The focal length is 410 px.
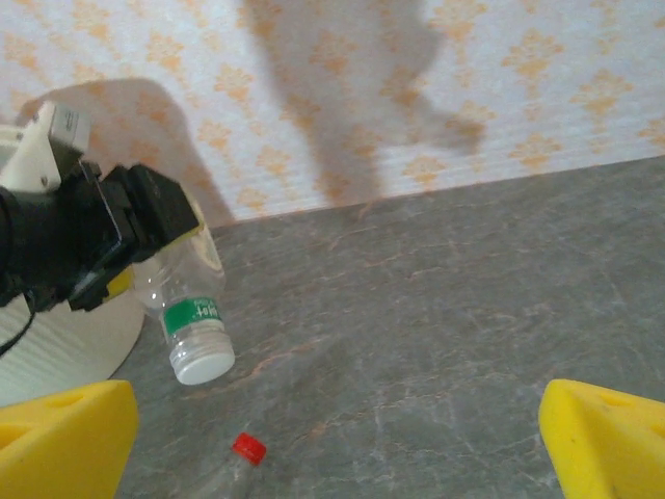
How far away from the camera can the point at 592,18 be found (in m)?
0.405

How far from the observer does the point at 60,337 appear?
0.481 m

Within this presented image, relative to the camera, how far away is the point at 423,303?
459mm

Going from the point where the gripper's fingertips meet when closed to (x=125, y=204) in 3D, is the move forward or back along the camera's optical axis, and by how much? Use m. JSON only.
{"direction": "forward", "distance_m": 0.148}

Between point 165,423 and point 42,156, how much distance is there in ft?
1.102

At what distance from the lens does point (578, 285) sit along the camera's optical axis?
16.08 inches

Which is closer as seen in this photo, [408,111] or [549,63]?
[549,63]

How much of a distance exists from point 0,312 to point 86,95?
13.27 inches

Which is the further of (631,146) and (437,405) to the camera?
(631,146)

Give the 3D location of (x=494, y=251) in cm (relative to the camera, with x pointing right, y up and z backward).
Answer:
(18.4, -0.6, -47.5)

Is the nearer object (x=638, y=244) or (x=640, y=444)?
(x=640, y=444)

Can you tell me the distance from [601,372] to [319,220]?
1.348 feet

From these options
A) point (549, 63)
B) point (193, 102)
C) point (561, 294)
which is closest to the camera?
point (561, 294)

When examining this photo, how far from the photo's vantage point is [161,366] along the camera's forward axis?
0.531 m

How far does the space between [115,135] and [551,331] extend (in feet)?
2.168

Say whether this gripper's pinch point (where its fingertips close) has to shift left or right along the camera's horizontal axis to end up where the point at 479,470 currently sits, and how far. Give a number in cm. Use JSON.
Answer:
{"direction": "right", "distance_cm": 11.5}

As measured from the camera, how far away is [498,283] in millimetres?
443

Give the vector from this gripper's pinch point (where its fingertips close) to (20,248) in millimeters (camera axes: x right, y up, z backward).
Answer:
(-162, 34, -112)

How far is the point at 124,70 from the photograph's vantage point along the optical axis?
550mm

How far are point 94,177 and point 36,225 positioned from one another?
41 millimetres

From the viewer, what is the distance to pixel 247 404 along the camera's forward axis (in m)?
0.444

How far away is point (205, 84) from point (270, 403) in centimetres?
41.5

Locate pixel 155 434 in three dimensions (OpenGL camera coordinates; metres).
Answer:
(-0.207, -0.214, -0.459)

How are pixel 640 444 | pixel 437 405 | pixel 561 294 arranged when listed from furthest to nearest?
1. pixel 561 294
2. pixel 437 405
3. pixel 640 444

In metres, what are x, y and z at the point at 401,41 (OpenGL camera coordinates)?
(0.073, 0.231, -0.456)

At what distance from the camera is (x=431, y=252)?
1.668 ft

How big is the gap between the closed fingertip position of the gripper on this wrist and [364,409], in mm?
328
